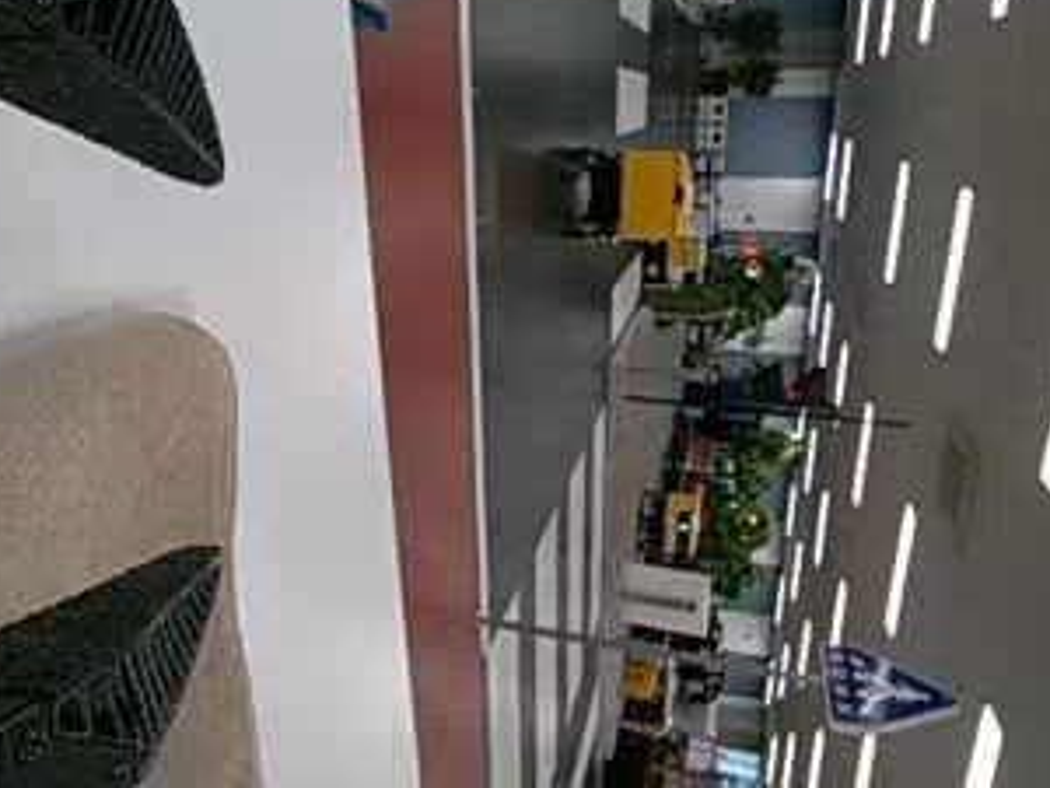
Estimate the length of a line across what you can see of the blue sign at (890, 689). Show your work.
Real size ≈ 47.4 cm
Edges: (824, 689), (946, 689)
Apparent size = 946 - 824 = 122 px
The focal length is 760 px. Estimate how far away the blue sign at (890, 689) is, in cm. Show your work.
Depth = focal length · real size / apparent size = 760 · 47.4 / 122 = 295.3 cm
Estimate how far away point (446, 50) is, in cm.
285.8
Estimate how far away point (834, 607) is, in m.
9.40
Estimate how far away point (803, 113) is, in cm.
1346.6
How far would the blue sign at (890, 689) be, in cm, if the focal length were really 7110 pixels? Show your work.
Depth = focal length · real size / apparent size = 7110 · 47.4 / 122 = 2762.4 cm
